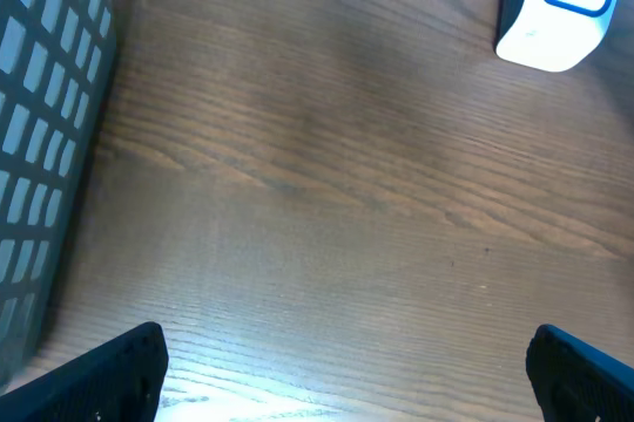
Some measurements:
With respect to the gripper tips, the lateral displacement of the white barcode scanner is 19 centimetres to the right.
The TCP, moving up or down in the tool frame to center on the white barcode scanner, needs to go 7 centimetres up.
